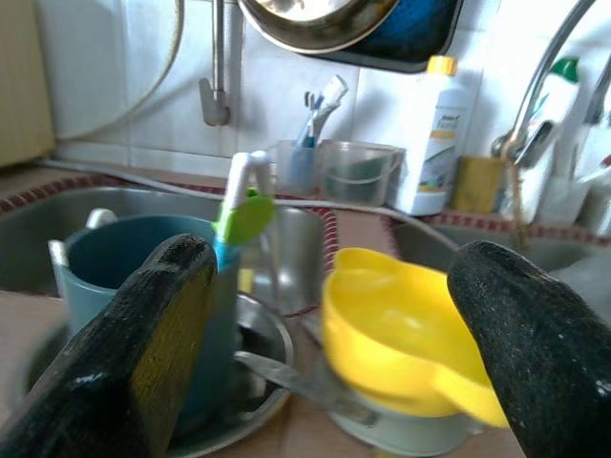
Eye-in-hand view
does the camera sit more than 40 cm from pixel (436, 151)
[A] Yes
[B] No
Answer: [A] Yes
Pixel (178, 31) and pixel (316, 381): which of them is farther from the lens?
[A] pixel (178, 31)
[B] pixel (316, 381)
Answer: [A] pixel (178, 31)
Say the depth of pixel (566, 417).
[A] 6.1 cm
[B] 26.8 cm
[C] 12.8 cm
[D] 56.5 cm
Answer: [A] 6.1 cm
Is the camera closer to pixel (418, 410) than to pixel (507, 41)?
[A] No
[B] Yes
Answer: [B] Yes
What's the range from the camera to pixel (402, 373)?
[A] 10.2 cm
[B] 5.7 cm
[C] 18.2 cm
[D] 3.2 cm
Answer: [C] 18.2 cm
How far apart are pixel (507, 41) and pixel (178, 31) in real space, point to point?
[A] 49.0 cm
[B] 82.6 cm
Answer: [A] 49.0 cm
